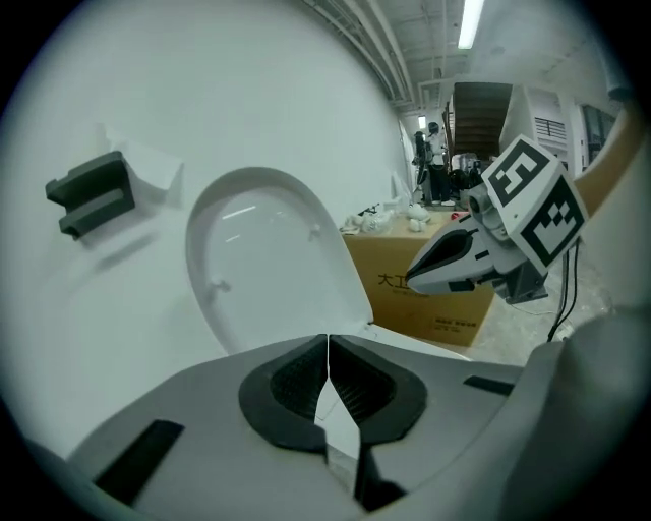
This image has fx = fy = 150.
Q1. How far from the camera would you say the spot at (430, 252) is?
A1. 17.7 cm

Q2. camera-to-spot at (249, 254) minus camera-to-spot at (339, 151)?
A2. -52.4 cm

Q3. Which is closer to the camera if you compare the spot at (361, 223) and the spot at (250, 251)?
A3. the spot at (250, 251)

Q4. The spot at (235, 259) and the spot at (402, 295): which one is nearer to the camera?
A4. the spot at (235, 259)

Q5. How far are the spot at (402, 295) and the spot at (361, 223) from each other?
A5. 46.1 cm

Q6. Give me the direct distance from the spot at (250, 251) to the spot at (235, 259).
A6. 3.4 cm

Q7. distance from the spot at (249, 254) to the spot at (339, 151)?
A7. 85.2 cm

